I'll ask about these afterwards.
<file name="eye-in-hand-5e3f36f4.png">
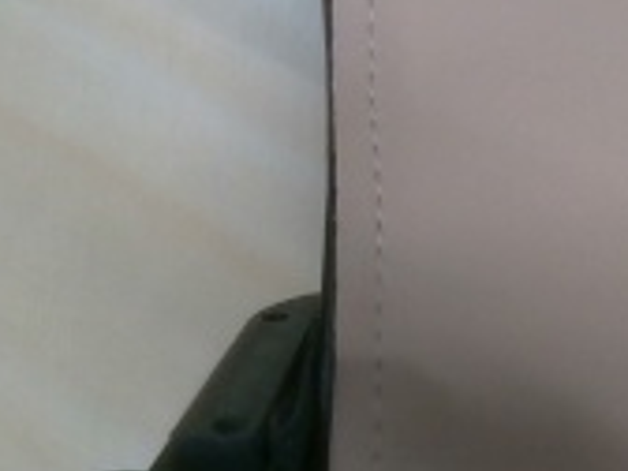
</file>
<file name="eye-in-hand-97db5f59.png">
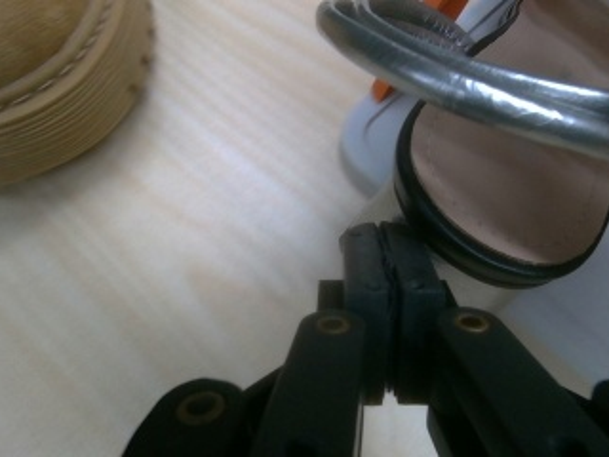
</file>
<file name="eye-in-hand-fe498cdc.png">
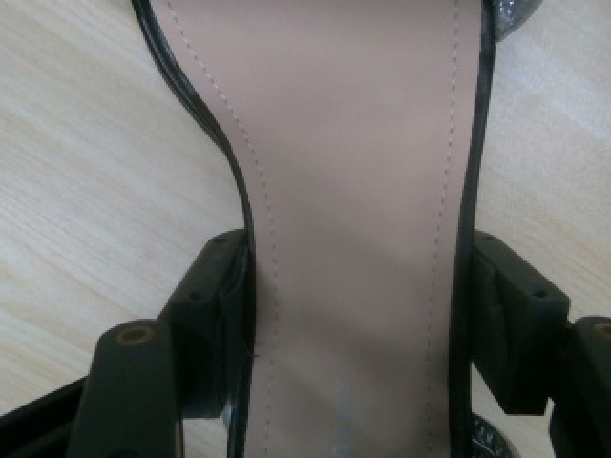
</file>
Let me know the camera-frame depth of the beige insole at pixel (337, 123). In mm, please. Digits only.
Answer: 85
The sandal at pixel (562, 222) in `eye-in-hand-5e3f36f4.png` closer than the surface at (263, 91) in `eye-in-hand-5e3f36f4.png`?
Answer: yes
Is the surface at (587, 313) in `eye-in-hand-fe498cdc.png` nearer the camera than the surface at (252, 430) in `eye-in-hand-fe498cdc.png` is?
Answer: no
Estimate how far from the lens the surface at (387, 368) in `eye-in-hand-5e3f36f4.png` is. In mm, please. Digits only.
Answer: 82
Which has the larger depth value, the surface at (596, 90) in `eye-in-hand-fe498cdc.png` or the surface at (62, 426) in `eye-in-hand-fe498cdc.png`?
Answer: surface at (596, 90) in `eye-in-hand-fe498cdc.png`
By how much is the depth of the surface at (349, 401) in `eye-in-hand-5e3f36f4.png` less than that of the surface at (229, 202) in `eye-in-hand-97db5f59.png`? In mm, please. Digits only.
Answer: 87
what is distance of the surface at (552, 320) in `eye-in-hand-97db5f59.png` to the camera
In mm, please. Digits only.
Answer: 143
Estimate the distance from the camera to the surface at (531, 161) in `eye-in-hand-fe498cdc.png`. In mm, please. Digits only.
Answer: 117
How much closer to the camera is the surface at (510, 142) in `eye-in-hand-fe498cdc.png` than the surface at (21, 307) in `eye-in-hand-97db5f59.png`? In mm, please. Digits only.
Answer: 41
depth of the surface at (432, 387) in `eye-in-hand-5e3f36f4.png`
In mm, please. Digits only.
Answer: 81
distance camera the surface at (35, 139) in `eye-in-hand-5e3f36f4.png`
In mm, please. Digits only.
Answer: 180
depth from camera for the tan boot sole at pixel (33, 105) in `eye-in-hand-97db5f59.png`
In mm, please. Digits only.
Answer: 141
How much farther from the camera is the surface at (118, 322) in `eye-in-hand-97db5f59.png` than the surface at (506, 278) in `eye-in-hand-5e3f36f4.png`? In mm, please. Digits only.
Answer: 75
